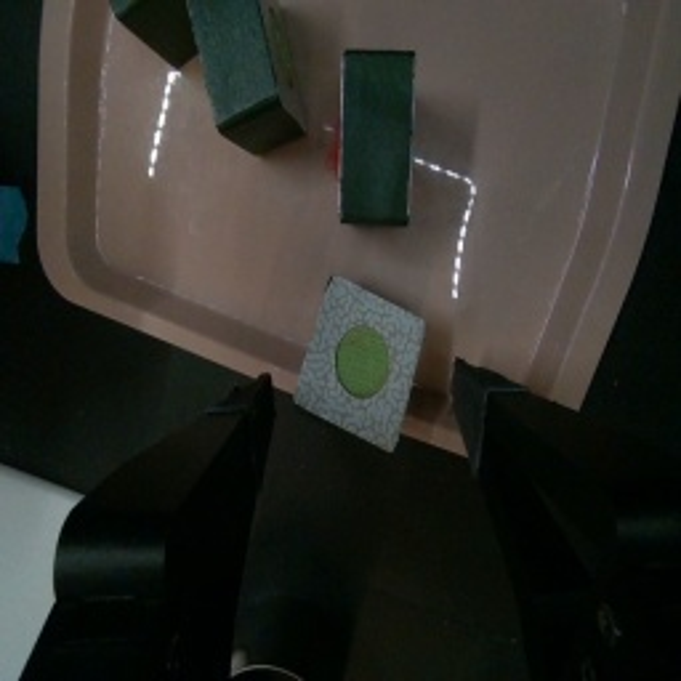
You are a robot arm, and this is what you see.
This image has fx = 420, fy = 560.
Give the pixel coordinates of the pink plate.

(562, 254)

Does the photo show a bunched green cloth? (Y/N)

N

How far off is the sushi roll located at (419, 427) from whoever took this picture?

The camera can't see the sushi roll from here.

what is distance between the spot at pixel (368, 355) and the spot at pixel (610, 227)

9.8 centimeters

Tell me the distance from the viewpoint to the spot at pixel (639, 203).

14.6 centimeters

